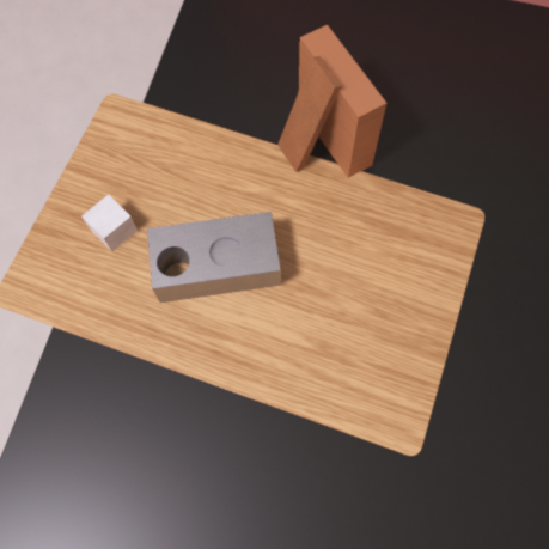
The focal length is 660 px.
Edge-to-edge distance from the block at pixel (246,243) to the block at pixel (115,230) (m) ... 0.032 m
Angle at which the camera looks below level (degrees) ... 69°
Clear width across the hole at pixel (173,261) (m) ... 0.040 m
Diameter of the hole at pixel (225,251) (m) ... 0.040 m
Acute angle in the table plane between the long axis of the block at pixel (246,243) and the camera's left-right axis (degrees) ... 8°
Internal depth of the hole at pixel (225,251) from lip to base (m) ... 0.006 m
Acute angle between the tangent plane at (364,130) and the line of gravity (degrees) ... 0°
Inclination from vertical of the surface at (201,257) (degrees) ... 90°
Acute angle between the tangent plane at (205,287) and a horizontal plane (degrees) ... 90°
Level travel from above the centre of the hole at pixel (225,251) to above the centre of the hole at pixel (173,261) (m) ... 0.064 m
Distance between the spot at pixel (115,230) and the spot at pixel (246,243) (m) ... 0.168 m
